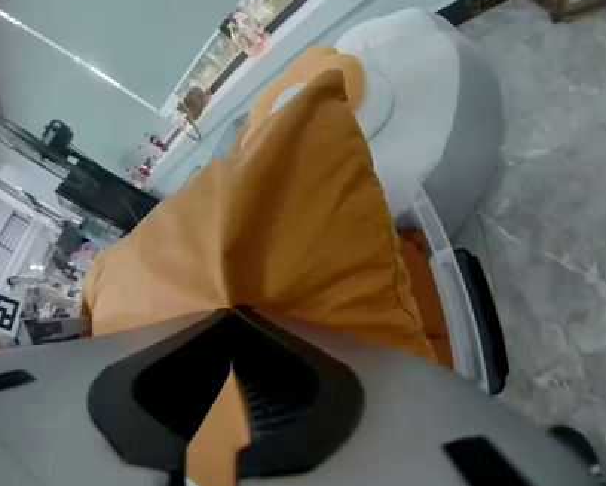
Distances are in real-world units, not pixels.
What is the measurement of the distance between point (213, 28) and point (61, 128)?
972mm

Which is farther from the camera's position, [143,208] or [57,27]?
[143,208]

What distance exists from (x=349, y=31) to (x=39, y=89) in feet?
8.16

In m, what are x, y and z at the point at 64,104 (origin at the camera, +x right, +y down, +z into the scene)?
(-1.999, -1.125, 0.968)

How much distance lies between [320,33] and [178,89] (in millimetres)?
972

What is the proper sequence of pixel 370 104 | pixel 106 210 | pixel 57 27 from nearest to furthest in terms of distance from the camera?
pixel 370 104, pixel 57 27, pixel 106 210

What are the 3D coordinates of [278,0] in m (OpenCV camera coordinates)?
(-0.029, -1.132, 0.699)

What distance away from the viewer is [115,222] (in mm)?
1526

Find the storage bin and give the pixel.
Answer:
(446, 272)

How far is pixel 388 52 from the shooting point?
1.322 ft

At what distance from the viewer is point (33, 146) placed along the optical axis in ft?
1.72

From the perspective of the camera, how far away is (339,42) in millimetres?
580

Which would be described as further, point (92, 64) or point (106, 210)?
point (106, 210)

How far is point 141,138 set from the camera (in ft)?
4.69

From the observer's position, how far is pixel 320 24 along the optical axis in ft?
2.06

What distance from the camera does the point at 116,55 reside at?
74.4cm

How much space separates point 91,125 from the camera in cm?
123.1

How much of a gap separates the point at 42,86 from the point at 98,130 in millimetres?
687
